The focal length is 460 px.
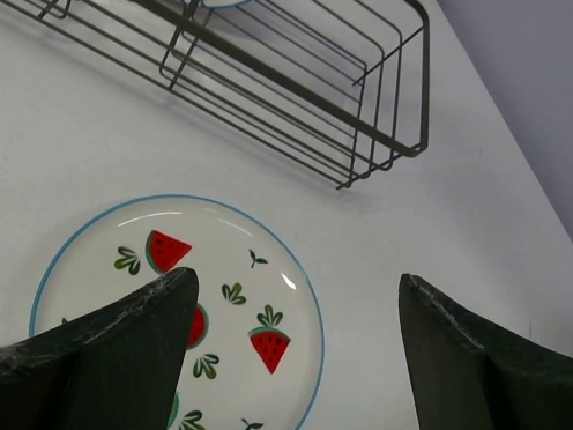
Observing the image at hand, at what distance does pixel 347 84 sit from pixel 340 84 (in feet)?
0.040

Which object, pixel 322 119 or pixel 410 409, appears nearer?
pixel 410 409

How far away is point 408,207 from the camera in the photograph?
1.717 ft

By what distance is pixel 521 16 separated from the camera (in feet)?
2.534

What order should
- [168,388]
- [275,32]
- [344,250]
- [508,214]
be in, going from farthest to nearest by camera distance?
[508,214], [275,32], [344,250], [168,388]

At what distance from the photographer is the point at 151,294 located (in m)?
0.119

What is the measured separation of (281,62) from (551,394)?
514mm

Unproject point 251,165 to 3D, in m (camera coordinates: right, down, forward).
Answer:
(-0.033, -0.046, 0.433)

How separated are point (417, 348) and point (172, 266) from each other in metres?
0.254

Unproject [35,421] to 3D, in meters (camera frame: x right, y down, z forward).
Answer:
(-0.036, 0.030, 0.066)

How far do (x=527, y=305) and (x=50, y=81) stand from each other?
56.8cm

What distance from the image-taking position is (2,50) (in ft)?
1.192

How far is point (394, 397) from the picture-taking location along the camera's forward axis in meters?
0.390

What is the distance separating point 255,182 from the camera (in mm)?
427

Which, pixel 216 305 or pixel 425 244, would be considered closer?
pixel 216 305

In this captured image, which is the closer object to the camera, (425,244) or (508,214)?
(425,244)

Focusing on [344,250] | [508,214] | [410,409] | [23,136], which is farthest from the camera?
[508,214]

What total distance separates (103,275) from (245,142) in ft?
0.621

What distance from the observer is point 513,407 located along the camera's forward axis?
61 mm

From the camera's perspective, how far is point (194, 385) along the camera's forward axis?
1.011ft

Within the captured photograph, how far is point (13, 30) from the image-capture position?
37.6cm

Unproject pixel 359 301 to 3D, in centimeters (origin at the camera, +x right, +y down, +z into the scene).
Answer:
(6.9, 8.1, 42.1)

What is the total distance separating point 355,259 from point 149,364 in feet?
1.143
